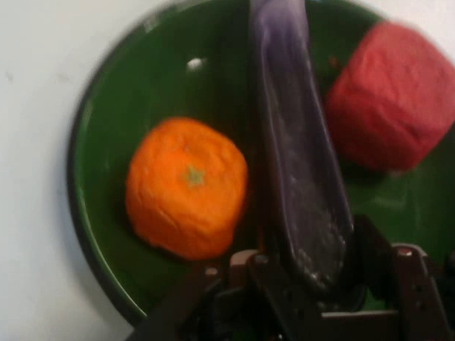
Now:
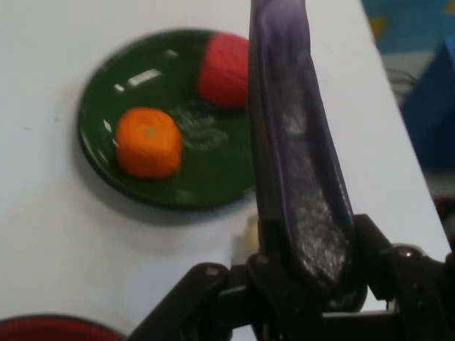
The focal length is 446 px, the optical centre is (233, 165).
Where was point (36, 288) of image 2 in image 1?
out of view
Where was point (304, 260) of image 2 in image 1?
moved
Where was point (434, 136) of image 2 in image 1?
out of view
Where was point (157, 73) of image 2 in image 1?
hidden
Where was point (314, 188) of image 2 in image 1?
moved
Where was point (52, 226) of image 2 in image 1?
out of view
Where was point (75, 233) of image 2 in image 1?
[0, 315]
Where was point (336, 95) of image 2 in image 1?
out of view
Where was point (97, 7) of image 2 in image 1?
out of view
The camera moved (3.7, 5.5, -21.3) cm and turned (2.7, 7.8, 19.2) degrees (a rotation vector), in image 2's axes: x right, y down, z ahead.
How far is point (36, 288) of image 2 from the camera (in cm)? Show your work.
Same point in image 1: out of view, so can't triangulate
Estimated depth ≈ 37.9 cm
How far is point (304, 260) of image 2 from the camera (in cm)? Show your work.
Same point in image 1: it moved, so can't triangulate
Estimated depth ≈ 16.3 cm
